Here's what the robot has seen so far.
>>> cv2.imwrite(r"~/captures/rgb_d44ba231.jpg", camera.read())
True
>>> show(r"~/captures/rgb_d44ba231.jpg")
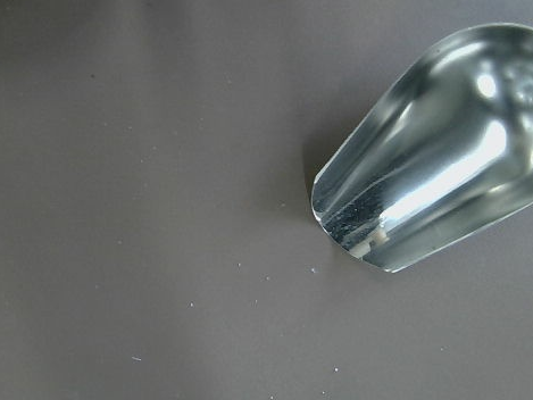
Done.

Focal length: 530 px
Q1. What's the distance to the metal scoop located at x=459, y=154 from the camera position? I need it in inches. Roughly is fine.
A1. 11 inches from the camera.

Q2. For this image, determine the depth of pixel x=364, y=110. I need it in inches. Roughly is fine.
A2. Its depth is about 12 inches.

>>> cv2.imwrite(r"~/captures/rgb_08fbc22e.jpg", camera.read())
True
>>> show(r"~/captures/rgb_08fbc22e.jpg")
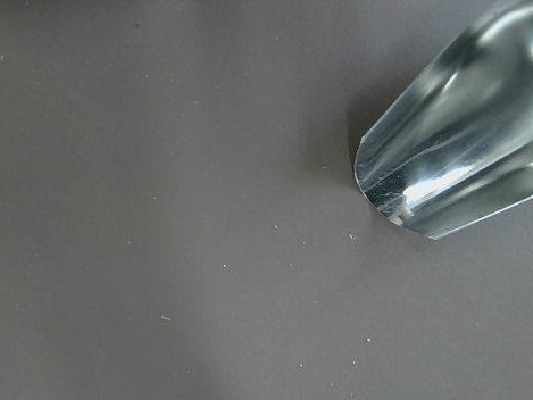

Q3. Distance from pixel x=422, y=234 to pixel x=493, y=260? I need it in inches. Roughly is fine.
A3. Approximately 2 inches.

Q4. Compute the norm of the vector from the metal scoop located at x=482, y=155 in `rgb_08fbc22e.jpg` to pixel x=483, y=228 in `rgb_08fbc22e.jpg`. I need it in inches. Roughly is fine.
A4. Close to 2 inches.

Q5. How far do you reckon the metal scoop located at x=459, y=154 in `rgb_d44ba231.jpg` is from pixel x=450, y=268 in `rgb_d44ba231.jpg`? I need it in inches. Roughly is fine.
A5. Roughly 3 inches in a straight line.

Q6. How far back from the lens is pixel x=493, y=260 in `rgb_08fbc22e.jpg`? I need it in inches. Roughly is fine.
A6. Estimated at 12 inches.

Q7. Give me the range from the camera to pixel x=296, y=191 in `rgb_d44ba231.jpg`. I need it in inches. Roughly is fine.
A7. Its depth is about 12 inches.

